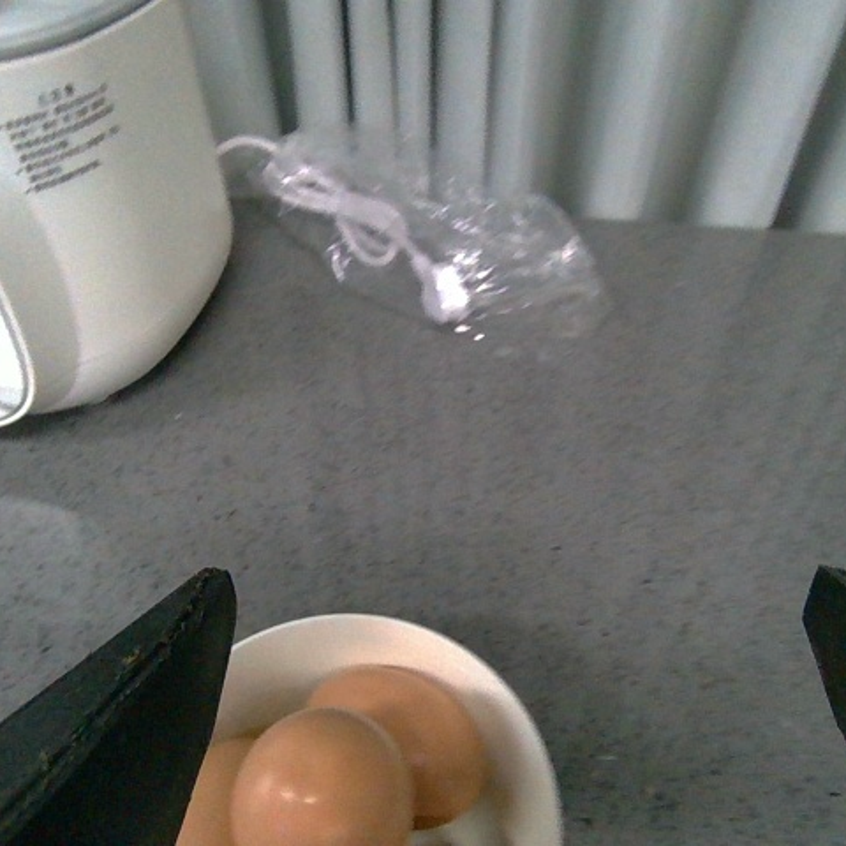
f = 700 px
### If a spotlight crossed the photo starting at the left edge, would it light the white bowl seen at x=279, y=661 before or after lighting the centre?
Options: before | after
before

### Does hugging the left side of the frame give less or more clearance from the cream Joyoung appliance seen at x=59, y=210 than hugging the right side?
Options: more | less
less

